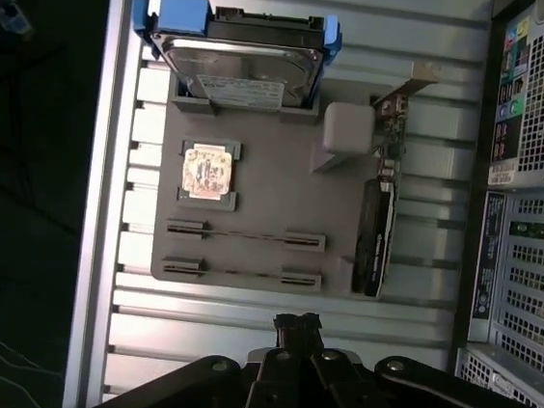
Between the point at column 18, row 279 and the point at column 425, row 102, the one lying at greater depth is the point at column 18, row 279.
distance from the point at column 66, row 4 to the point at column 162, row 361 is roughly 127 cm
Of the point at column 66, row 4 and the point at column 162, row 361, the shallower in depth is the point at column 162, row 361.
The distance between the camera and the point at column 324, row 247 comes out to 34 cm.
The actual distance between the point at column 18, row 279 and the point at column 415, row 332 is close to 128 cm.
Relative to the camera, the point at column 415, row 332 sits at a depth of 37 cm.
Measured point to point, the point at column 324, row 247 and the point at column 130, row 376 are 23 cm apart.
